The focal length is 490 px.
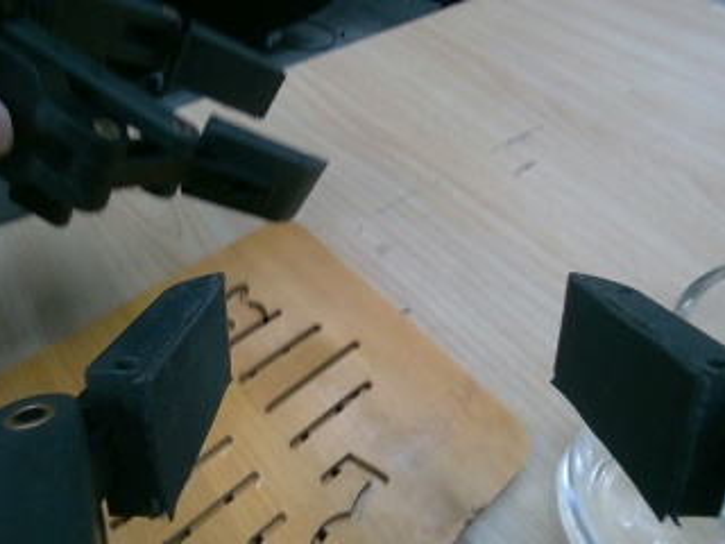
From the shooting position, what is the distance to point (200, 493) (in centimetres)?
14.7

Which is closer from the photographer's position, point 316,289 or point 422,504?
point 422,504

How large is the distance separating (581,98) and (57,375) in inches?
12.67

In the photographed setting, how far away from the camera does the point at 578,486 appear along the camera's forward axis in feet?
0.53

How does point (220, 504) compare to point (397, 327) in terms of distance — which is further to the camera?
point (397, 327)

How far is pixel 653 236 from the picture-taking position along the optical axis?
0.787ft

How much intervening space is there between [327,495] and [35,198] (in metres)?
0.12

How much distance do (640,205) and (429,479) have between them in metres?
0.19

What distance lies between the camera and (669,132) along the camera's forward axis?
0.29 metres

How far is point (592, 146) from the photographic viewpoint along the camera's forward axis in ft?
0.94

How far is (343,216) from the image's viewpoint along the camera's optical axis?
0.24 meters

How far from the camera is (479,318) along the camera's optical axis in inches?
8.14

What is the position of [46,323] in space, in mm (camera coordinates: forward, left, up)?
(201, 132, -21)

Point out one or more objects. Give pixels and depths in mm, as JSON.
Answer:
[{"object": "slotted board", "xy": [327, 341], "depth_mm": 183}]

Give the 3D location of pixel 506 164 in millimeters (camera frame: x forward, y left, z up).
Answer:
(272, -79, 59)

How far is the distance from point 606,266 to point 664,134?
122 millimetres

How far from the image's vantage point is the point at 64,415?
61 mm

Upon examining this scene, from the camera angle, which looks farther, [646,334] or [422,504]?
[422,504]
